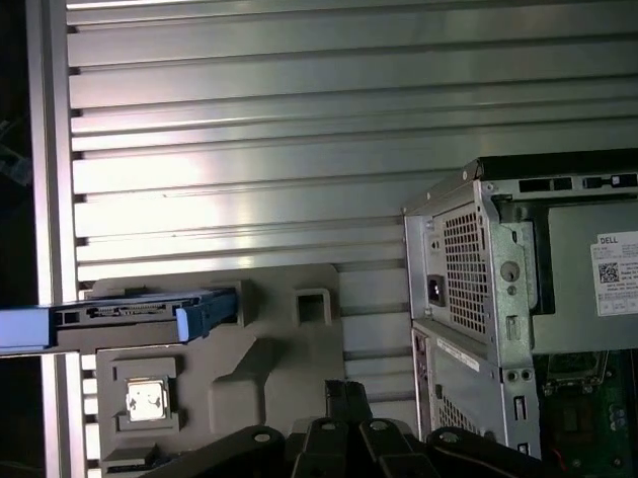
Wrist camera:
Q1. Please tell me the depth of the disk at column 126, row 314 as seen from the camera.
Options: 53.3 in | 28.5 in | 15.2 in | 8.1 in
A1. 8.1 in

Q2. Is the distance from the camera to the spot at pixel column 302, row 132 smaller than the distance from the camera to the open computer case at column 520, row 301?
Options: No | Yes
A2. No

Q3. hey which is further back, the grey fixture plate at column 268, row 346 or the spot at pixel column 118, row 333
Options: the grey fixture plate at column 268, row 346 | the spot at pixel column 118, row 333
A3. the grey fixture plate at column 268, row 346

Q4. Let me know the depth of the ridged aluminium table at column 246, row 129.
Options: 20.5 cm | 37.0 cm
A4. 37.0 cm

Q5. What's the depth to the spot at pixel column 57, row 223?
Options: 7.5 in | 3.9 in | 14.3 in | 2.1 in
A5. 14.3 in

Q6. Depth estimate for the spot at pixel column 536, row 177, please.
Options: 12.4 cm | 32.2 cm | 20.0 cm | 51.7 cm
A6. 20.0 cm

